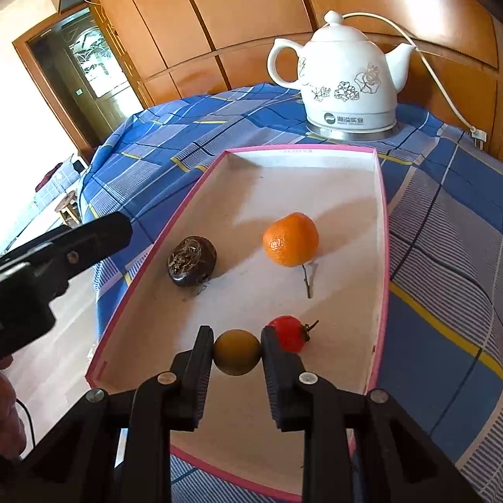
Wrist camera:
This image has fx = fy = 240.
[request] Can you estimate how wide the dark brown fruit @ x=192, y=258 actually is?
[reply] 4.4 cm
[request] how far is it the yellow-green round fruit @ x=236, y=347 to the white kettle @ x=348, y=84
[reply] 31.3 cm
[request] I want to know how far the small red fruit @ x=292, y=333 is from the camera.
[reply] 13.1 cm
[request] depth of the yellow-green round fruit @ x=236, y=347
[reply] 10.0 cm
